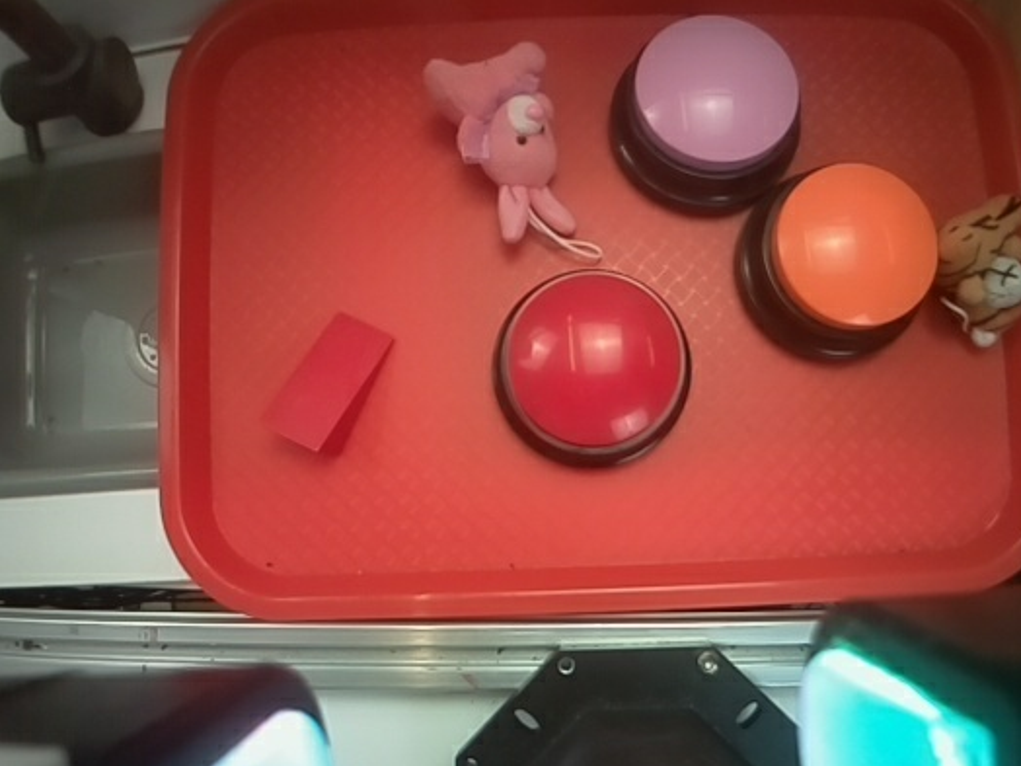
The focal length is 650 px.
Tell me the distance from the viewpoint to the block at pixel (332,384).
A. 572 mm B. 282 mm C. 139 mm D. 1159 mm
B
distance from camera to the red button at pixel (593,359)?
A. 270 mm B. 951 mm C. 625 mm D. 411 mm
A
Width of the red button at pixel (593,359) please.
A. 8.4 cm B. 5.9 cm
A
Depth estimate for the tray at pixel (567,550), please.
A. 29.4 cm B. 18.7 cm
A
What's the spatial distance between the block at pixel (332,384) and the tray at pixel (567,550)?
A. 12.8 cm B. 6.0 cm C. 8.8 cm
A
